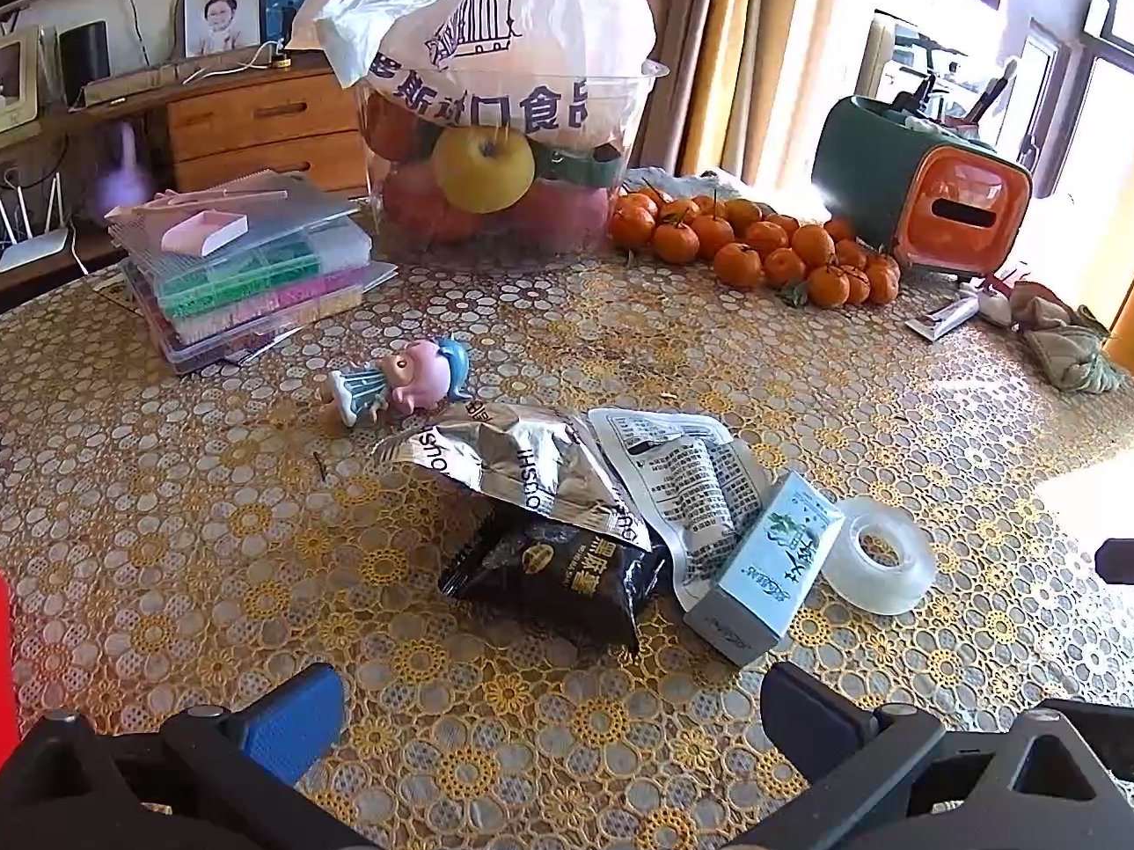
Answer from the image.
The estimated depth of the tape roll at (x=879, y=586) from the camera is 253 millimeters.
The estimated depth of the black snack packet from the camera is 217 millimeters.
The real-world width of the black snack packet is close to 36 millimeters.
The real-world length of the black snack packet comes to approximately 68 millimeters.
